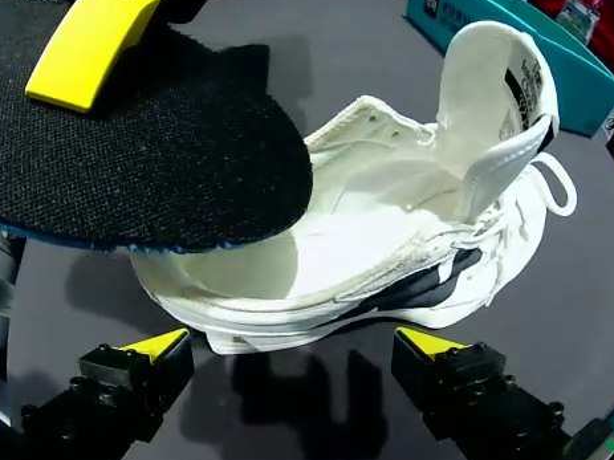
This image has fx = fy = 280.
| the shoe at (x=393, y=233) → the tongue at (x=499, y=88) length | 13.0 cm |
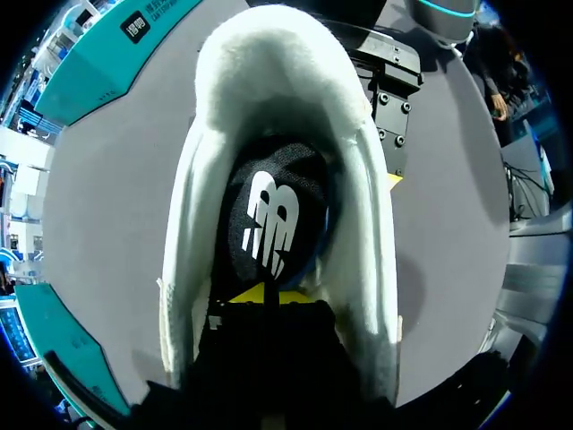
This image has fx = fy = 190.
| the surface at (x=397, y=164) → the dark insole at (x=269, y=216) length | 7.4 cm |
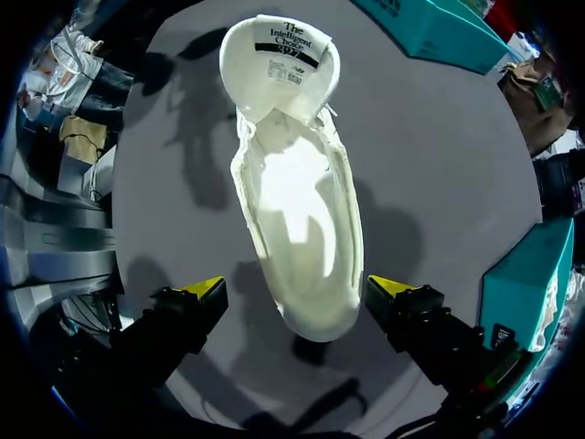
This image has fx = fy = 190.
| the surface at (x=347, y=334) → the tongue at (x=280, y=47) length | 28.0 cm |
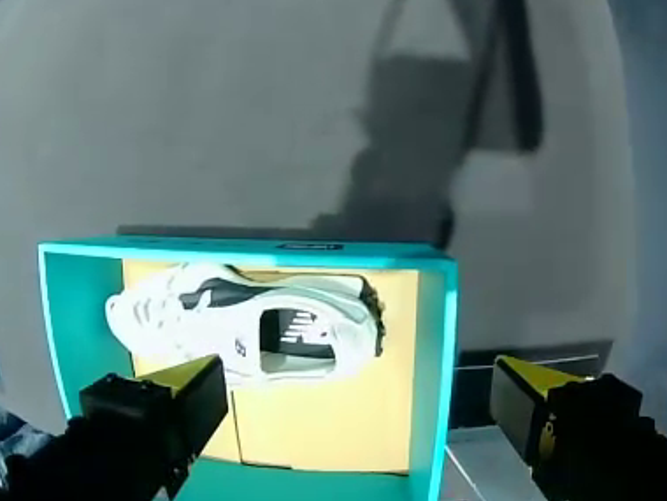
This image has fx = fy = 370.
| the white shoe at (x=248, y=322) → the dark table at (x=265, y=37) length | 30.7 cm |
